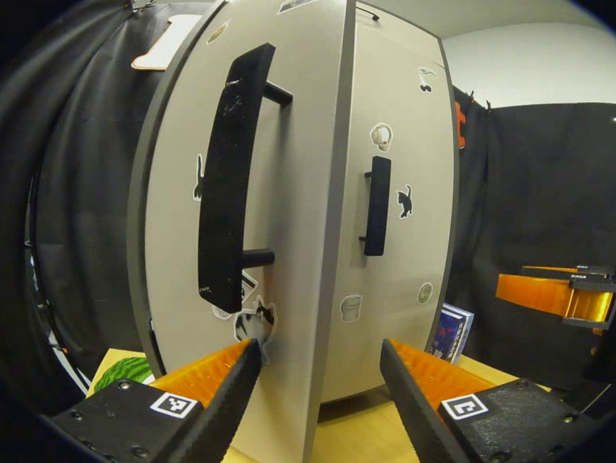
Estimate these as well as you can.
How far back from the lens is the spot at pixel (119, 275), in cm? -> 47.1 centimeters
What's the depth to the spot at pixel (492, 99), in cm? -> 85.6 centimeters
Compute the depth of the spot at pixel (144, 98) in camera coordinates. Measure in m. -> 0.426 meters
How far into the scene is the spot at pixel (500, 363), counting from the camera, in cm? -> 75.8 centimeters
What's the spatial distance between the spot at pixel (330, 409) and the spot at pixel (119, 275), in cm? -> 58.6 centimeters
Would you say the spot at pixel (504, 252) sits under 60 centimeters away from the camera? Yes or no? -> no
